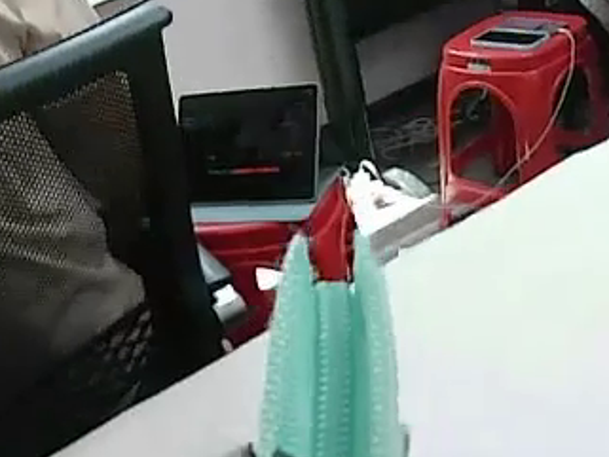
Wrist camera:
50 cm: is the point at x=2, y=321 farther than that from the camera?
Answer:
yes
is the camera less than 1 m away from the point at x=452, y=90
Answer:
no
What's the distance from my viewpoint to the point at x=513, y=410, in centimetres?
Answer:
45.0 cm
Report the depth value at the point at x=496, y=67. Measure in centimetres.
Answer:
181.6 cm
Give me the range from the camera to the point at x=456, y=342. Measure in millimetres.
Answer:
518 mm
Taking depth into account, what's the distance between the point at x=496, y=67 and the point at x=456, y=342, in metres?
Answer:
1.393 m
